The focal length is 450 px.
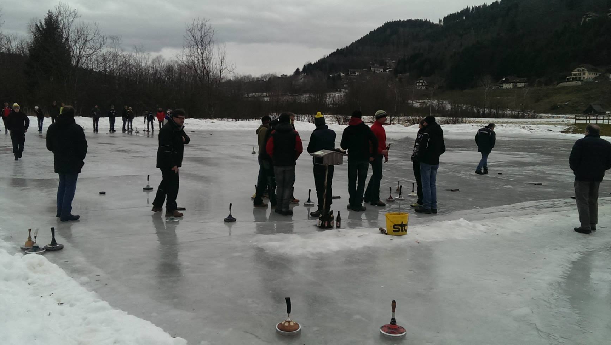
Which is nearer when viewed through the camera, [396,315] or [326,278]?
[396,315]

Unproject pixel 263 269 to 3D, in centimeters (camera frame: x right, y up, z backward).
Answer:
(-55, -125, -586)

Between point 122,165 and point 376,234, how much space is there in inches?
408

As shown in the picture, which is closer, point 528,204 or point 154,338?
point 154,338

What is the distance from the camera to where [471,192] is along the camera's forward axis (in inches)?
473

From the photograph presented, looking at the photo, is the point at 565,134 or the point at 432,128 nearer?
the point at 432,128

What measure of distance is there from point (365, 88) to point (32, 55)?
40.2 meters

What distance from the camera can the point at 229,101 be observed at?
54.5 meters

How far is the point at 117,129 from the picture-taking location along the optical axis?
35169 mm

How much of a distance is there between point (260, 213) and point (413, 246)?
11.0ft

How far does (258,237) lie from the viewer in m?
7.32

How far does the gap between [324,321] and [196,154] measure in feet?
51.8

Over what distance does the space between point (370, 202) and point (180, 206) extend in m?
4.17

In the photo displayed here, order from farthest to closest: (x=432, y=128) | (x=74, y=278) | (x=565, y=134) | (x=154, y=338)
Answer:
1. (x=565, y=134)
2. (x=432, y=128)
3. (x=74, y=278)
4. (x=154, y=338)

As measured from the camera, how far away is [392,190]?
12054 millimetres

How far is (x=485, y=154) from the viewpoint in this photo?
599 inches

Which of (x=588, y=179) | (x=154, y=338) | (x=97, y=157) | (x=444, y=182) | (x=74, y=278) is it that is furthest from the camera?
(x=97, y=157)

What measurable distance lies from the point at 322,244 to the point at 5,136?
23665mm

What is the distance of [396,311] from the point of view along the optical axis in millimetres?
4719

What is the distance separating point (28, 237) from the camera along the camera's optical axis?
654cm

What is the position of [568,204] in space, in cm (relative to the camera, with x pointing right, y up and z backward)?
(625, -76, -1078)

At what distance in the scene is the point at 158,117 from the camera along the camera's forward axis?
97.9ft

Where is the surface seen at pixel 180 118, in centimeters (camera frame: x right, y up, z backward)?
(-231, 101, -839)
